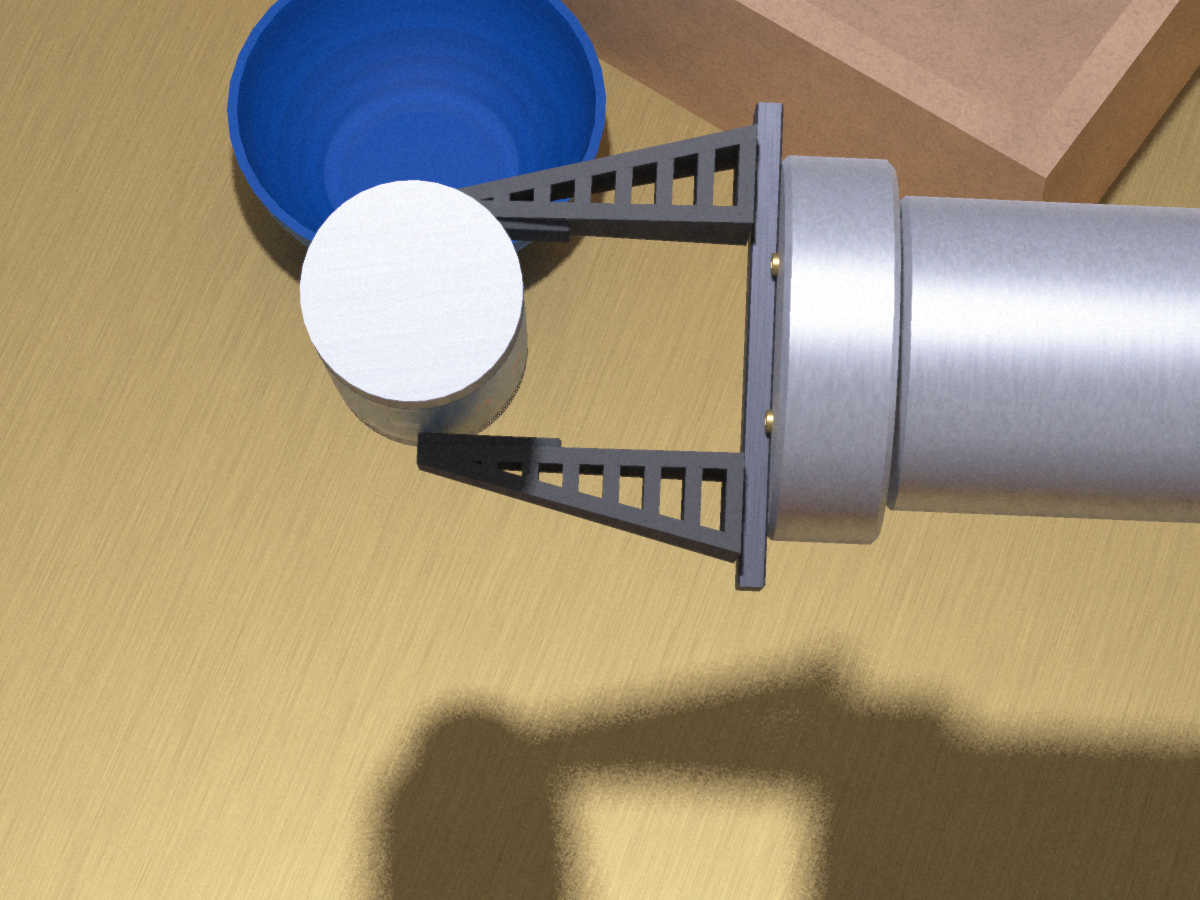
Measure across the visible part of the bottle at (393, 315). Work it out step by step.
Actual span: about 4.4 cm
Opposite edges: (308, 331), (523, 292)
Span in the image = sqrt((523 - 308)^2 + (331 - 292)^2) = 219 px
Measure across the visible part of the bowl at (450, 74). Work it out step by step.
Actual span: about 11.3 cm
Opposite edges: (232, 142), (585, 33)
Span in the image = sqrt((585 - 232)^2 + (142 - 33)^2) = 369 px
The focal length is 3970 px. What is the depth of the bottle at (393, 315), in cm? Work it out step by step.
Distance = focal length * actual span / span in the image = 3970 * 4.4 / 219 = 79.8 cm
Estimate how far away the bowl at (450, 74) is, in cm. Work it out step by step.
Distance = focal length * actual span / span in the image = 3970 * 11.3 / 369 = 121.6 cm
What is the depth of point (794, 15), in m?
1.181
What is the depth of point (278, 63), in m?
1.228
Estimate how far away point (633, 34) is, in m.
1.238
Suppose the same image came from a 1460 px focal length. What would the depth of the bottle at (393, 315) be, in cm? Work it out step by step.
Distance = focal length * actual span / span in the image = 1460 * 4.4 / 219 = 29.3 cm
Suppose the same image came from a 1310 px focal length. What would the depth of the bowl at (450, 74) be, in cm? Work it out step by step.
Distance = focal length * actual span / span in the image = 1310 * 11.3 / 369 = 40.1 cm
